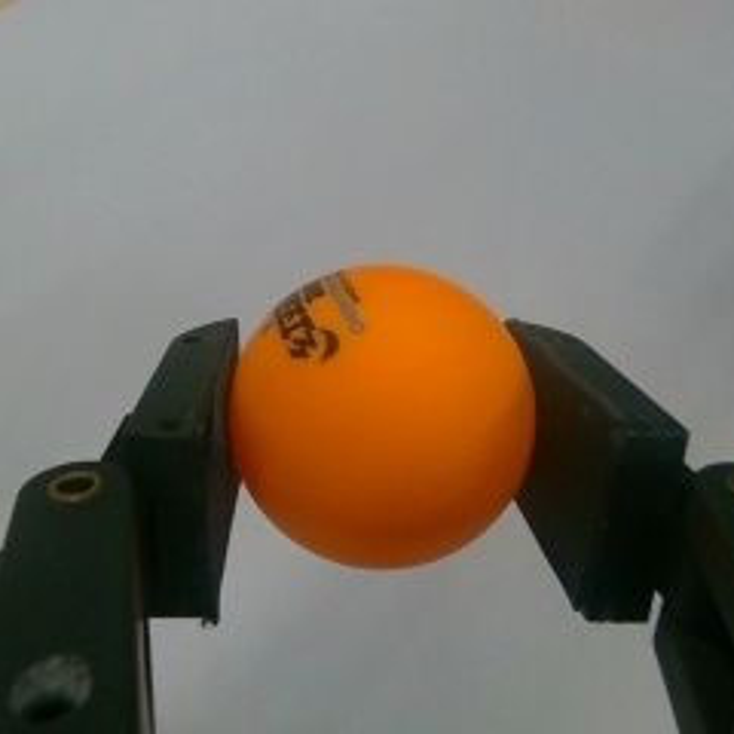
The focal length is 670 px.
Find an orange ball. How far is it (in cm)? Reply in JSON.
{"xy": [380, 389], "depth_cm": 8.1}
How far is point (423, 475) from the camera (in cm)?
8.0
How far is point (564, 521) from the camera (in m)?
0.09
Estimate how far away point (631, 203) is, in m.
0.32
